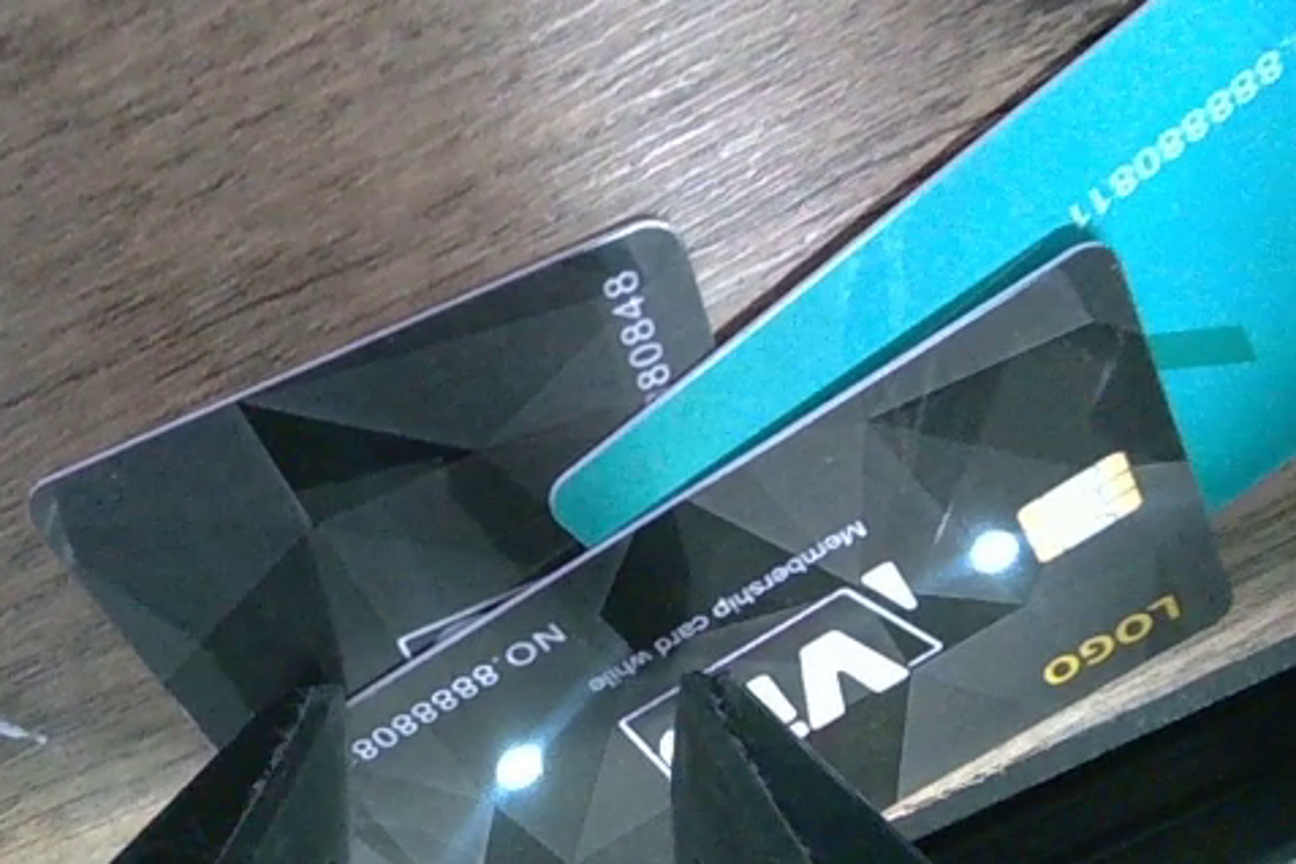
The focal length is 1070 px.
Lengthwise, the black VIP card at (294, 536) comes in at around 5.0 cm.
